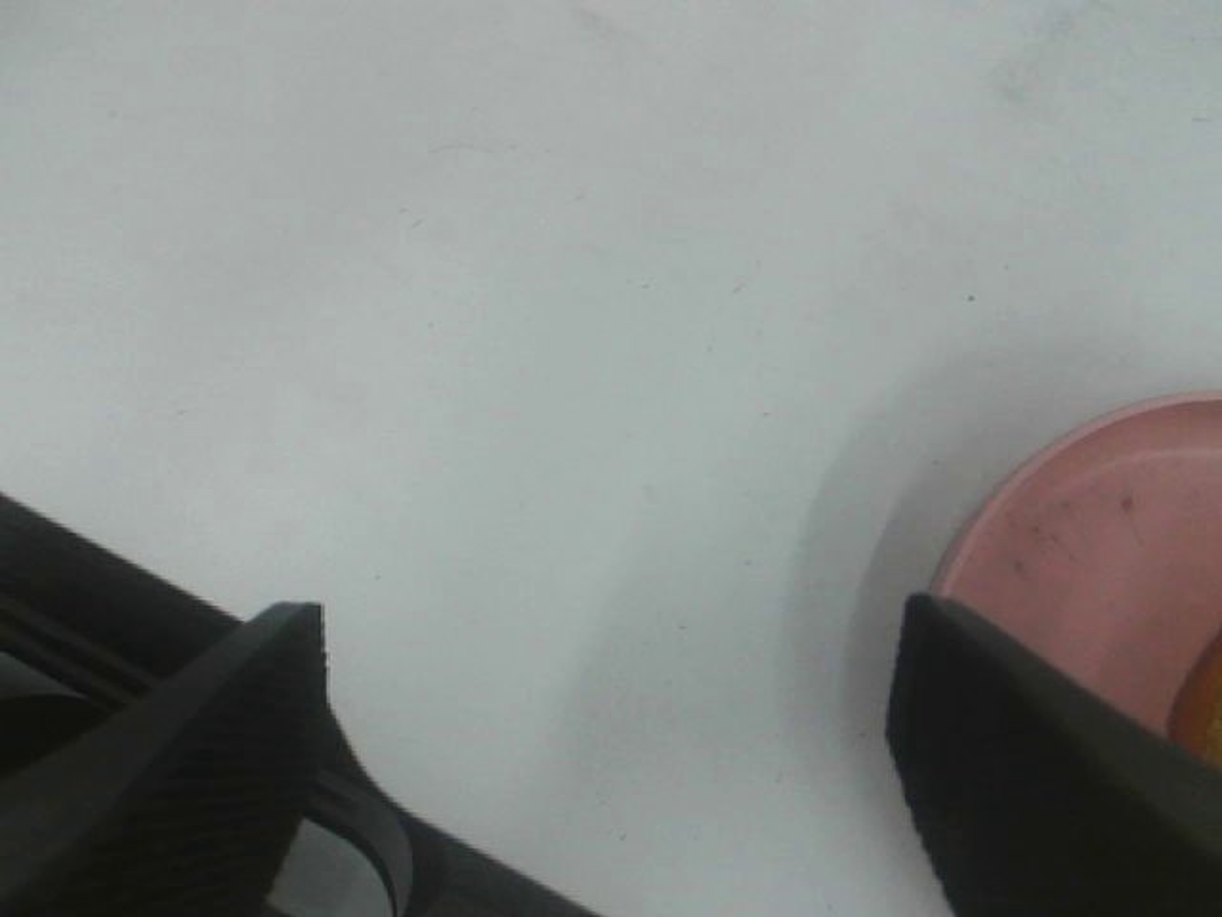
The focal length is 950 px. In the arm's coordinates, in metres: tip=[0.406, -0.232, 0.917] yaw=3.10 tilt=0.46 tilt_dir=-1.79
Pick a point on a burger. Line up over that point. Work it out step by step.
Burger: pixel (1203, 711)
Spot straight below the gripper: (547, 574)
Offset right in the image ≈ 0.186 m
Offset up in the image ≈ -0.036 m
Image right, in the arm's axes = (cos(yaw), sin(yaw)) = (cos(3.10), sin(3.10)) = (-0.999, 0.042)
Image up, in the arm's axes = (-sin(yaw), cos(yaw)) = (-0.042, -0.999)
Move = offset right × image right + offset up × image up = 0.186 × (-0.999, 0.042) + (-0.036) × (-0.042, -0.999) = (-0.184, 0.044) m
Target = tip + move = (0.406, -0.232) + (-0.184, 0.044) = (0.222, -0.188) m
Length of the move = √((-0.184)² + 0.044²) = 0.189 m
Lined up already (within 0.02 m)? 0.189 ≥ 0.02, so no
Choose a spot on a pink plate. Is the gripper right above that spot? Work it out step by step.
Pink plate: pixel (1089, 554)
Spot straight below the gripper: (547, 574)
Offset right in the image ≈ 0.167 m
Offset up in the image ≈ 0.007 m
Image right, in the arm's axes = (cos(yaw), sin(yaw)) = (cos(3.10), sin(3.10)) = (-0.999, 0.042)
Image up, in the arm's axes = (-sin(yaw), cos(yaw)) = (-0.042, -0.999)
Move = offset right × image right + offset up × image up = 0.167 × (-0.999, 0.042) + 0.007 × (-0.042, -0.999) = (-0.167, 0.000) m
Target = tip + move = (0.406, -0.232) + (-0.167, 0.000) = (0.239, -0.232) m
Length of the move = √((-0.167)² + 0.000²) = 0.167 m
Lined up (within 0.02 m)? 0.167 ≥ 0.02, so no
